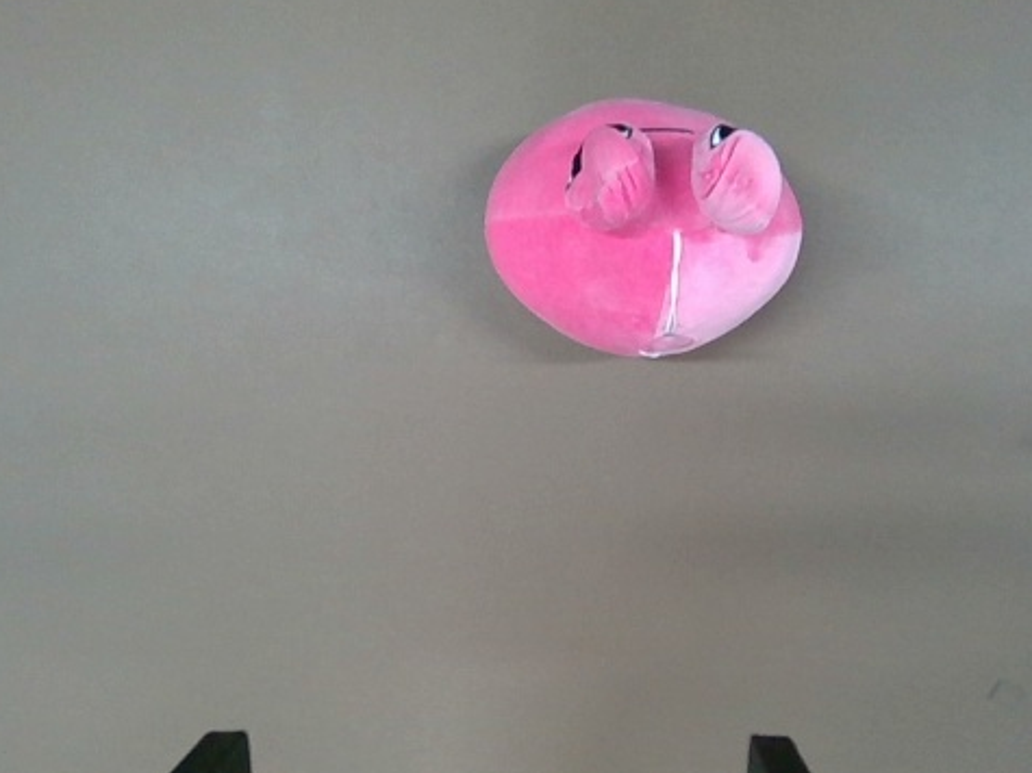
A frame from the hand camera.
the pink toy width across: 7.3 inches
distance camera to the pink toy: 18.2 inches
